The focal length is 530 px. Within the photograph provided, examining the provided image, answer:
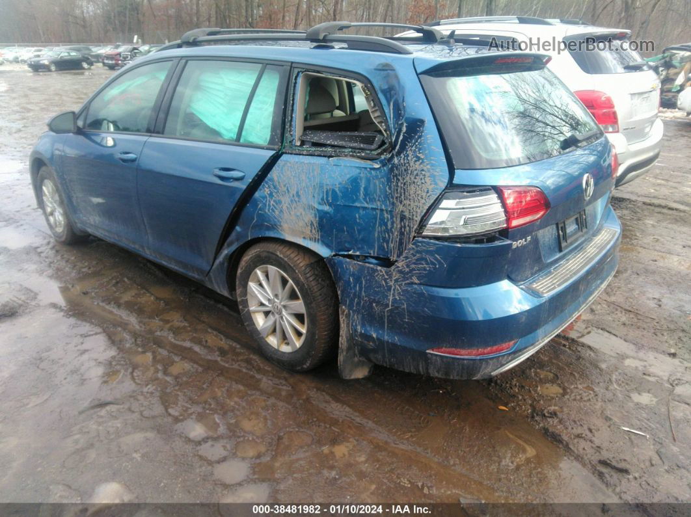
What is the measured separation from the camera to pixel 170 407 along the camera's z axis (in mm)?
2811

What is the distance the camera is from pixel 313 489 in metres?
2.31

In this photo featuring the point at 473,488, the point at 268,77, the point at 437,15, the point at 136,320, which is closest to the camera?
the point at 473,488

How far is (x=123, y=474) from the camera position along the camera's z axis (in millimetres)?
2377

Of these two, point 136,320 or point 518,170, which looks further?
point 136,320

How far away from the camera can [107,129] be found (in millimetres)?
4066

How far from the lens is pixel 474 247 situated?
226 centimetres

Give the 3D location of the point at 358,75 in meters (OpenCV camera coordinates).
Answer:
(0.06, -0.89, 2.57)

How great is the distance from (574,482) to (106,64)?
3956cm

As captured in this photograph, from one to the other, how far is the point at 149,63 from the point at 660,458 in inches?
156

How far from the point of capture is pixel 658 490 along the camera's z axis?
228 cm

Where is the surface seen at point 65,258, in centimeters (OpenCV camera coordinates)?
(-250, 0, 471)

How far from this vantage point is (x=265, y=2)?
3114cm

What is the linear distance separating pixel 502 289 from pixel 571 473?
89cm

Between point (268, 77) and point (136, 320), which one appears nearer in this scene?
point (268, 77)

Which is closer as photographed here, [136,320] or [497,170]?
[497,170]

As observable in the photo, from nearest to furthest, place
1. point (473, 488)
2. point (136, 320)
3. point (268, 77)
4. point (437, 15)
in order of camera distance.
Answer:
point (473, 488), point (268, 77), point (136, 320), point (437, 15)

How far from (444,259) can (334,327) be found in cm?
82

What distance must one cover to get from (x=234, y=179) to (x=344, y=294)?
0.95 meters

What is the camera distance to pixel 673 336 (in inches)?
137

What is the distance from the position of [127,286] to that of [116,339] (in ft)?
2.78

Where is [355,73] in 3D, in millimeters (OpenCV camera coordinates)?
(49, -906, 2582)

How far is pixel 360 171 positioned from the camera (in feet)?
8.11
